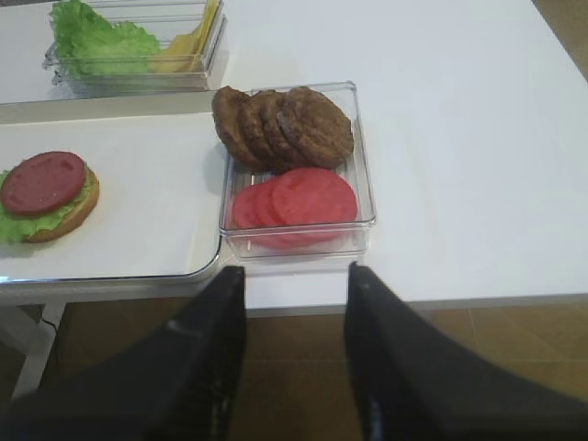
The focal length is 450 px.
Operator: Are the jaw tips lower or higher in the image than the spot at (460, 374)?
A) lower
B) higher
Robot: B
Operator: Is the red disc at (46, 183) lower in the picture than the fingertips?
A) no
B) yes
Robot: A
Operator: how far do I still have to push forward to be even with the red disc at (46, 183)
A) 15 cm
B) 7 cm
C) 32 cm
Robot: C
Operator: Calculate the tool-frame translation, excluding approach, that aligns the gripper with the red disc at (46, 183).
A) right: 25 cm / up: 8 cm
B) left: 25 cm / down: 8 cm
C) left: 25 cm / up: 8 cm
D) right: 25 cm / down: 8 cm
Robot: B
